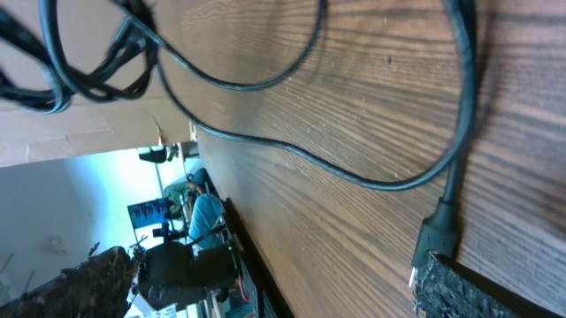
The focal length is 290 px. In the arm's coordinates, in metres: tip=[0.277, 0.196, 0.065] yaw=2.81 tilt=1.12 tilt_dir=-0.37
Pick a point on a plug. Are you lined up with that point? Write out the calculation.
Plug: pixel (439, 233)
Spot straight below the gripper: (437, 208)
Gap right in the picture ≈ 0.005 m
Gap up in the picture ≈ -0.010 m
Picture right, in the arm's axes = (cos(yaw), sin(yaw)) = (cos(2.81), sin(2.81)) = (-0.946, 0.326)
Picture up, in the arm's axes = (-sin(yaw), cos(yaw)) = (-0.326, -0.946)
Move = gap right × picture right + gap up × picture up = 0.005 × (-0.946, 0.326) + (-0.010) × (-0.326, -0.946) = (-0.001, 0.011) m
Target = tip + move = (0.277, 0.196) + (-0.001, 0.011) = (0.276, 0.207) m
Length of the move = √((-0.001)² + 0.011²) = 0.011 m
Lined up (within 0.02 m)? 0.011 < 0.02, so yes
